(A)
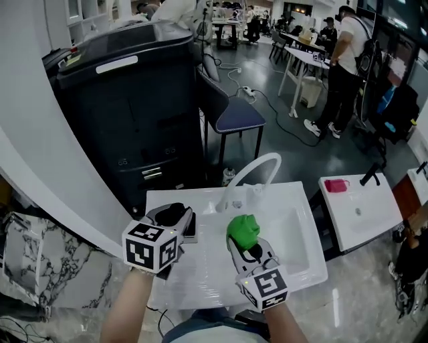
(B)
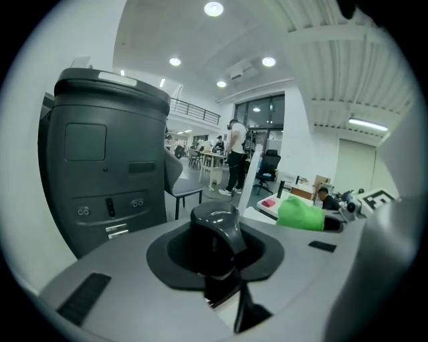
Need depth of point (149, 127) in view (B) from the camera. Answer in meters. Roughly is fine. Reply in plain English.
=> Around 0.4 m.
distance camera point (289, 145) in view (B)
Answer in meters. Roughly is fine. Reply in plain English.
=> Somewhere near 3.7 m.
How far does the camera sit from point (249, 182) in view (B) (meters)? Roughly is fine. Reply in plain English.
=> Roughly 0.2 m from the viewpoint.
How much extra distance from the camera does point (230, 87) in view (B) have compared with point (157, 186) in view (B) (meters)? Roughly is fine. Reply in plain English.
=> I'd say 4.4 m.
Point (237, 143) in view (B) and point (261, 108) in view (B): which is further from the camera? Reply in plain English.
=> Point (261, 108) in view (B), it's more distant.
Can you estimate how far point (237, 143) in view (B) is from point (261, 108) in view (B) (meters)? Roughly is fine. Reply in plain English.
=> Approximately 4.7 m.
